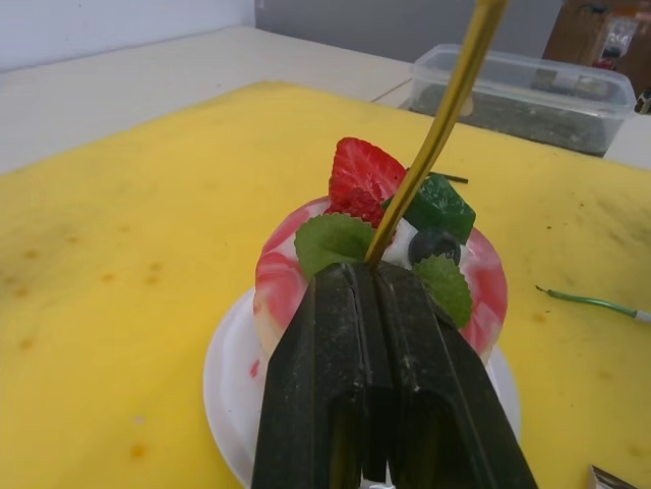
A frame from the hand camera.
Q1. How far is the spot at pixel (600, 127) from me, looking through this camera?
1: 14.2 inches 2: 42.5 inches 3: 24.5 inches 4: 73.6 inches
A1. 1

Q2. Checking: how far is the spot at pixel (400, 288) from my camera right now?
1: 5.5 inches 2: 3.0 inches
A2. 2

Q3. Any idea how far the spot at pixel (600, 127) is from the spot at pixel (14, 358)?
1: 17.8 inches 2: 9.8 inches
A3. 1

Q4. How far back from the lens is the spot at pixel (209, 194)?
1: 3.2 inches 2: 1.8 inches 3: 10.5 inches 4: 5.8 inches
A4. 3

